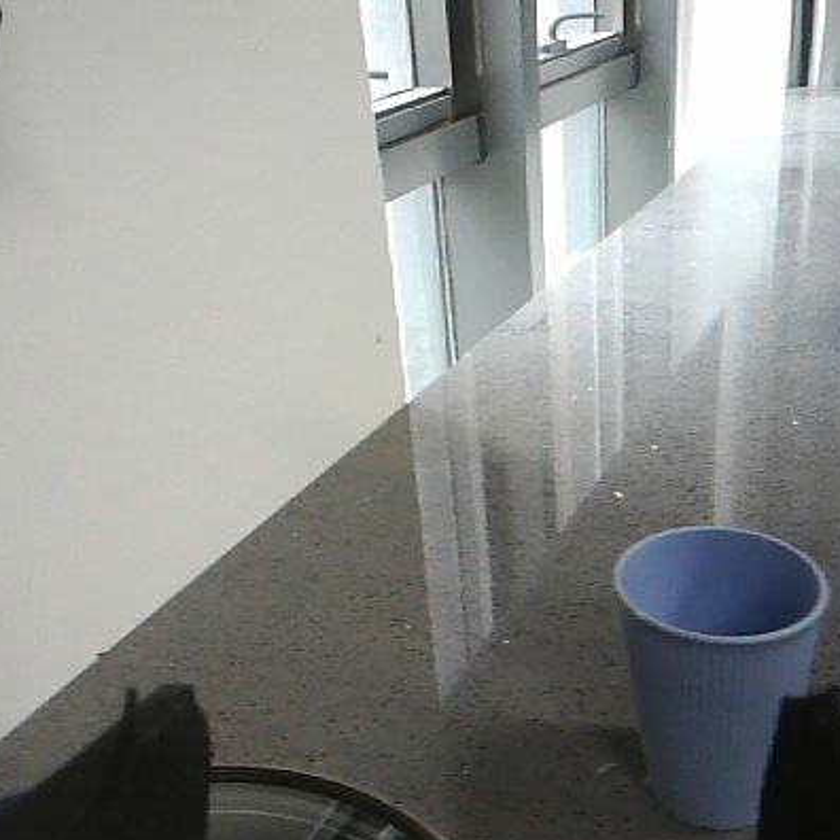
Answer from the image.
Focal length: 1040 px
Operator: Would a 7 inches slot accommodate the light-blue cup located at (726, 603) widthwise? Answer yes or no.
Robot: Yes
Operator: how long the light-blue cup located at (726, 603) in real life
Roughly is fine.
Robot: Around 5 inches
